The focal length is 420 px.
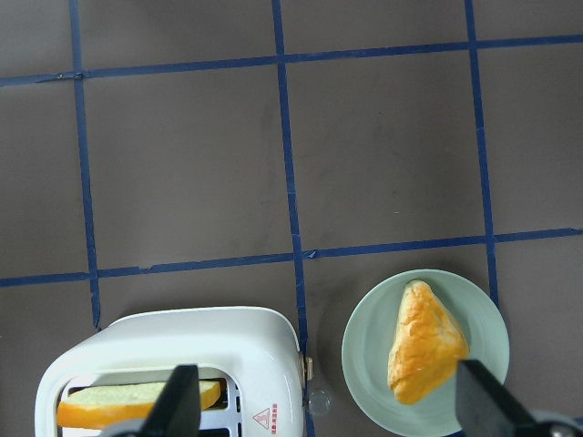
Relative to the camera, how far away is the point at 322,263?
515mm

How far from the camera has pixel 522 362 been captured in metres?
0.523

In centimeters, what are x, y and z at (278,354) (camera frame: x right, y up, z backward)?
(-1.6, -12.0, -36.4)

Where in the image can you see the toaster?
(173, 364)

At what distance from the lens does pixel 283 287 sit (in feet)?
1.682

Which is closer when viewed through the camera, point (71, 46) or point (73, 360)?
point (73, 360)

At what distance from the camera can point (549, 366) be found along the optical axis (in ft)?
1.721

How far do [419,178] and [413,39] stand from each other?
17.2 cm

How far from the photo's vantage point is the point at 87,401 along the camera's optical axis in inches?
11.36

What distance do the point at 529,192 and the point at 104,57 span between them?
0.546m

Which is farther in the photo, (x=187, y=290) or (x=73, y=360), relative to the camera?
(x=187, y=290)

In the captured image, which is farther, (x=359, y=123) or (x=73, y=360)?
(x=359, y=123)

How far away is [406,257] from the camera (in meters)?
0.518

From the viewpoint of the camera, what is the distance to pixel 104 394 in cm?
30.3

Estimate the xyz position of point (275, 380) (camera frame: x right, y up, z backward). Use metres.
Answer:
(-0.018, -0.137, -0.351)

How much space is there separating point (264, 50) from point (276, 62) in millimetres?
20

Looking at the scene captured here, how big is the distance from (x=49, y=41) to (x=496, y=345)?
650 millimetres

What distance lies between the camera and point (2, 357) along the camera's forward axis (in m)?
0.503
